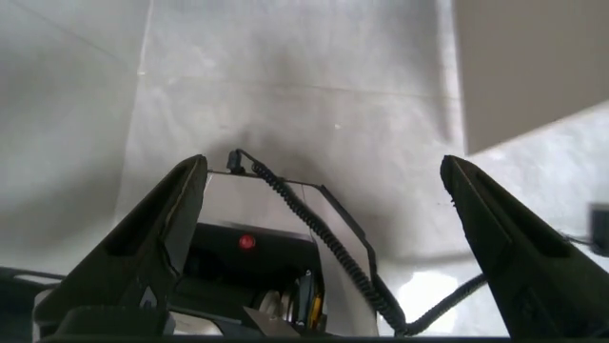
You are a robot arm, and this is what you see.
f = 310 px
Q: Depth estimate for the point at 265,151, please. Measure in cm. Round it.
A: 82 centimeters
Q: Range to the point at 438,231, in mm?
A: 721 millimeters
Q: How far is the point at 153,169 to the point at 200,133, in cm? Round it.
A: 17 centimeters
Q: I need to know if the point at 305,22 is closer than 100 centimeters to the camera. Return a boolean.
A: true
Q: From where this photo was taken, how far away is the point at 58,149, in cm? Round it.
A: 70 centimeters
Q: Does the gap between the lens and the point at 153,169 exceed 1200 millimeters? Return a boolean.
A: false
